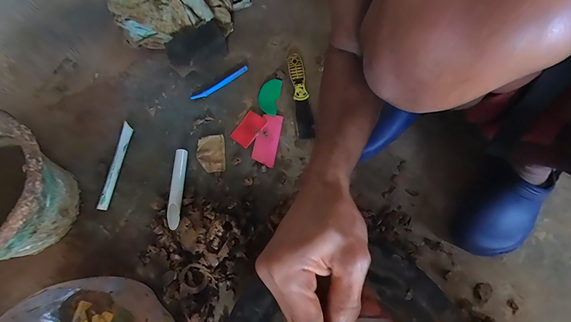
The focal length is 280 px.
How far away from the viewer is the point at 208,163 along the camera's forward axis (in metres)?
0.537

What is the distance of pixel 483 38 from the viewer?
0.141m

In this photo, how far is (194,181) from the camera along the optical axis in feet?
1.734

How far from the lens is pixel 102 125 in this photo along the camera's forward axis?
1.885 ft

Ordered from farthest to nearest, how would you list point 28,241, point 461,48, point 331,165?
1. point 28,241
2. point 331,165
3. point 461,48

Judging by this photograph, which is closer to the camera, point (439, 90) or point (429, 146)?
point (439, 90)

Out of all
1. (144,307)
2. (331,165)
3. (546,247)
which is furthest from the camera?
(546,247)

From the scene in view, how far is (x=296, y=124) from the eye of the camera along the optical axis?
22.20 inches

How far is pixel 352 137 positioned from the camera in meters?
0.286

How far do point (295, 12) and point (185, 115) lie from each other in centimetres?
34.6

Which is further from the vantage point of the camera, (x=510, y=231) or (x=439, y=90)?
(x=510, y=231)

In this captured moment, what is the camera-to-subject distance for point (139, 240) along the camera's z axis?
50.3cm

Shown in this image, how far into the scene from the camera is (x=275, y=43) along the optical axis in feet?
2.029

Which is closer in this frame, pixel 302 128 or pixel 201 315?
pixel 201 315

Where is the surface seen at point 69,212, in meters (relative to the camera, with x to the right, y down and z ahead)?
(-0.380, 0.091, 0.486)

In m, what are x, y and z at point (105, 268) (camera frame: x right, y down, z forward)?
(-0.310, 0.185, 0.478)

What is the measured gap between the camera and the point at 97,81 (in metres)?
0.605

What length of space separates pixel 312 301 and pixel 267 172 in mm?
356

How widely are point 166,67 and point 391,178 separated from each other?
0.517m

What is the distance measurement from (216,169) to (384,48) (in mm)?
416

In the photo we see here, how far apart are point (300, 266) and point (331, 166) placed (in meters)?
0.093

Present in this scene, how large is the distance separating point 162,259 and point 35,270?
22.6 cm

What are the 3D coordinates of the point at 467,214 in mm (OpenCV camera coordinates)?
(317, 93, 487)
